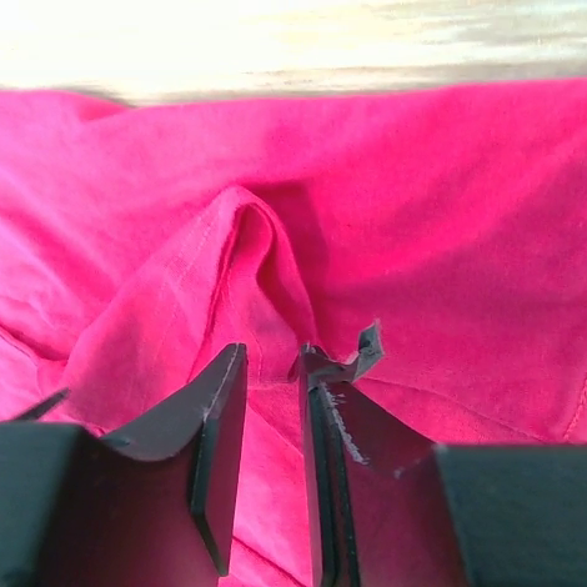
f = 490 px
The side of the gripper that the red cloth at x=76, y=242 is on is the left.
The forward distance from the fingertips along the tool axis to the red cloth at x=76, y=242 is 77mm.
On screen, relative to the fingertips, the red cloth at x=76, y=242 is higher.
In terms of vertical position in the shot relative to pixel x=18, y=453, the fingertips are further up.
